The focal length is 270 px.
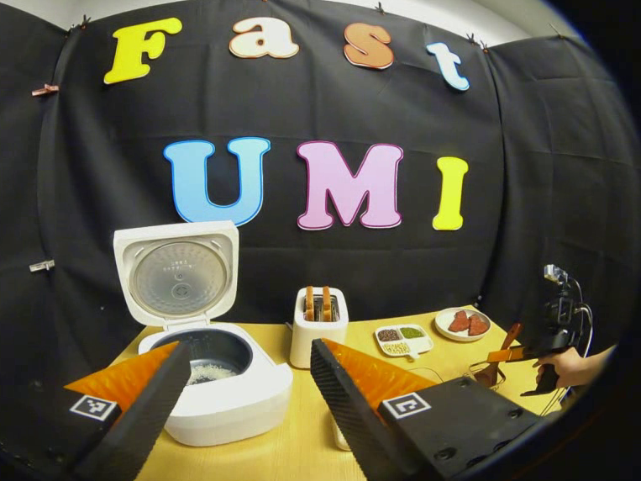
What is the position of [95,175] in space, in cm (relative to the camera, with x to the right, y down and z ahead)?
(-70.9, -23.5, 61.4)

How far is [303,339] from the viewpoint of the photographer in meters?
0.571

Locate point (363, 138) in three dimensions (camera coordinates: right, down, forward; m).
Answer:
(0.152, -0.356, 0.793)

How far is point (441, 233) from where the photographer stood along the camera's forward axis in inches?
36.33

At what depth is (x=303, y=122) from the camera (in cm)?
74.8

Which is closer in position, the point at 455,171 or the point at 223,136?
the point at 223,136

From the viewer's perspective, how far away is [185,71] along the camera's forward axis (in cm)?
61.6

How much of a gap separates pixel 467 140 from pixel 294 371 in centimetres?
103.2

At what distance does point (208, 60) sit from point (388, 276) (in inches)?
39.93

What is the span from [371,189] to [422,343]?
54.7 cm

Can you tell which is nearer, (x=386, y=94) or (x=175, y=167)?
(x=175, y=167)

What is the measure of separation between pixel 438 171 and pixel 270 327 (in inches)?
31.96

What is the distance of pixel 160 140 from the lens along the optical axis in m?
0.659

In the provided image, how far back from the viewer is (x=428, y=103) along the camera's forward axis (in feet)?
2.635

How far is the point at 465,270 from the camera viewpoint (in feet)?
3.267

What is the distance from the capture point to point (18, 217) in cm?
43.1

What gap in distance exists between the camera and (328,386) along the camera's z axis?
0.118 metres

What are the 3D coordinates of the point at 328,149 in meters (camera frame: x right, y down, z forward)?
(0.034, -0.310, 0.780)

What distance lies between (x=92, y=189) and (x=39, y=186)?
8.85 inches

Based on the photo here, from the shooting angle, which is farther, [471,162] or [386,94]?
[471,162]

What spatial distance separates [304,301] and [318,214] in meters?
0.309
